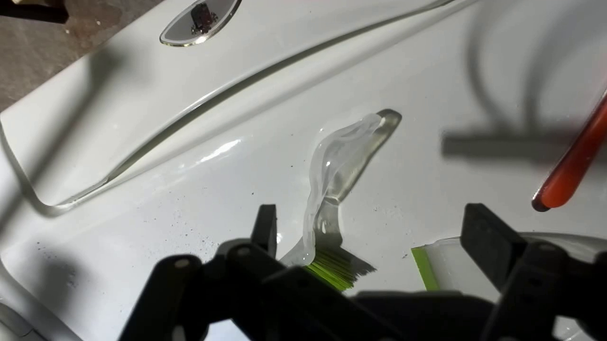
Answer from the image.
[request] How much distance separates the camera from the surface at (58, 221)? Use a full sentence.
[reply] Seen from the camera, the surface at (58, 221) lies at a depth of 39.1 cm.
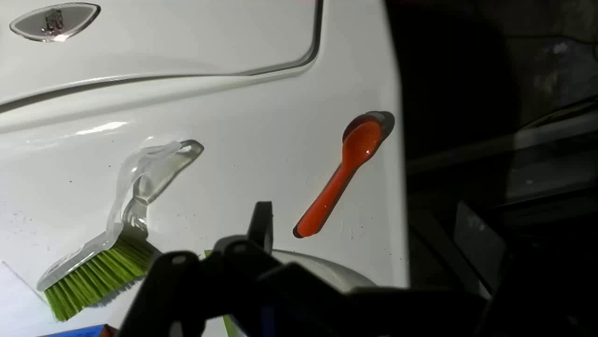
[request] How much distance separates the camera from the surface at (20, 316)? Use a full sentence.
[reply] Seen from the camera, the surface at (20, 316) lies at a depth of 46.9 cm.
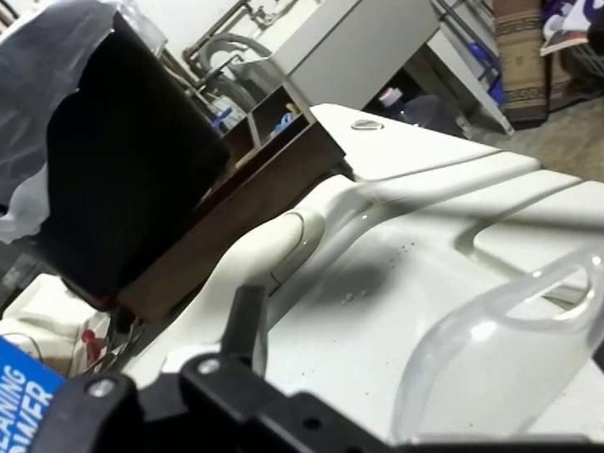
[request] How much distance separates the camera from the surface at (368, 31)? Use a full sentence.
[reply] Seen from the camera, the surface at (368, 31) lies at a depth of 280.4 cm.
